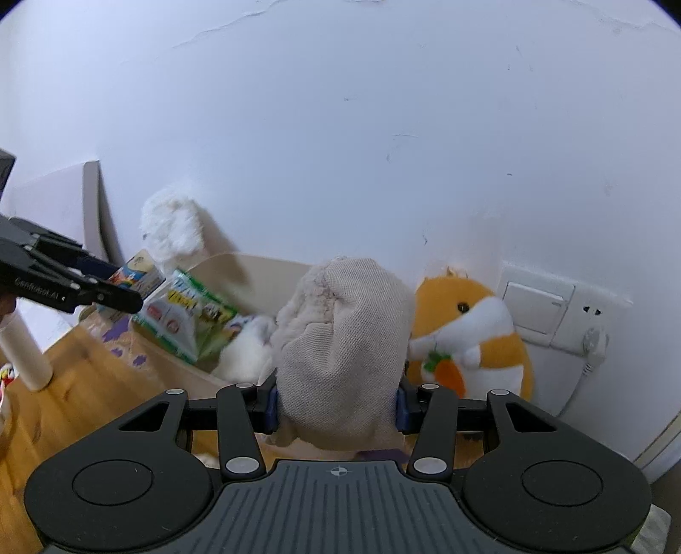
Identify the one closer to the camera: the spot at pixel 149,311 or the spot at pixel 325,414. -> the spot at pixel 325,414
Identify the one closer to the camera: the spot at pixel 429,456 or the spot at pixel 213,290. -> the spot at pixel 429,456
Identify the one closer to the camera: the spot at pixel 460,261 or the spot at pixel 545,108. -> the spot at pixel 545,108
